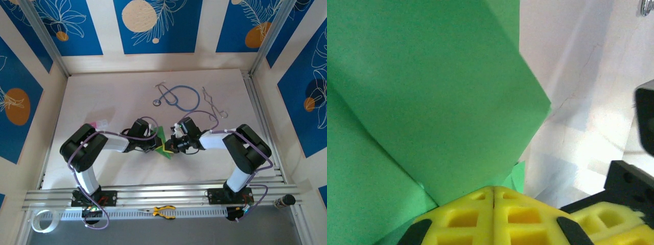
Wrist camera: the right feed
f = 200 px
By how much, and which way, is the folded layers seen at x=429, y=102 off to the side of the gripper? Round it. Left: 2 cm.
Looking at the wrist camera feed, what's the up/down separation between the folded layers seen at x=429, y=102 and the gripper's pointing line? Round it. Up: 5 cm.
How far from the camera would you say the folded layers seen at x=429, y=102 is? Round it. 6 cm.
